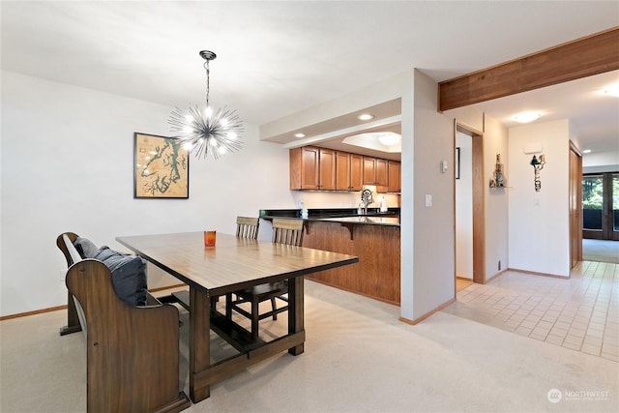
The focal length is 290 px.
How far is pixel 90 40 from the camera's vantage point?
2.21m

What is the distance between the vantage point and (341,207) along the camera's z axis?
608 cm

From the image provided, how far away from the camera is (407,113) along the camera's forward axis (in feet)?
8.84

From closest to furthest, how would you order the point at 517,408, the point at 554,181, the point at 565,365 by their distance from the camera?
the point at 517,408, the point at 565,365, the point at 554,181

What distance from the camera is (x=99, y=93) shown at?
3.25 metres

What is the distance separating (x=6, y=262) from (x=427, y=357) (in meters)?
3.89

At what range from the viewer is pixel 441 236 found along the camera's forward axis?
3037 mm

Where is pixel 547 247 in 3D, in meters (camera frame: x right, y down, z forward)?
(3.56, 0.61, 4.32)

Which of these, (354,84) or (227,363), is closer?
(227,363)

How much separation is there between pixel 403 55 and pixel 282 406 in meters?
2.71

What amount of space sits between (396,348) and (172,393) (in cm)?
155

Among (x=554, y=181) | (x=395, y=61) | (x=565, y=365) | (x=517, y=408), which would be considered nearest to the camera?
(x=517, y=408)

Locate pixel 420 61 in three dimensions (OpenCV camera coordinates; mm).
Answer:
(976, -1279, 2555)

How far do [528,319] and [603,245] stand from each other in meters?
7.01

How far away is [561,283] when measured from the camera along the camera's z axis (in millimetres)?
3926

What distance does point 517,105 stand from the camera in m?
3.58

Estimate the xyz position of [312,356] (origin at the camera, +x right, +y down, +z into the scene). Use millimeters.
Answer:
(25, 1091, 2109)

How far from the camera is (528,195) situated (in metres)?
4.50

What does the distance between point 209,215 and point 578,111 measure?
5.12 metres

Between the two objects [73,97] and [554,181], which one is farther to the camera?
[554,181]

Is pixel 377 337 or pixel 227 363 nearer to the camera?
pixel 227 363

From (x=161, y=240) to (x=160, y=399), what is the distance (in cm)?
162

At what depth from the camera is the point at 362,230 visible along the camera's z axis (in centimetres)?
347
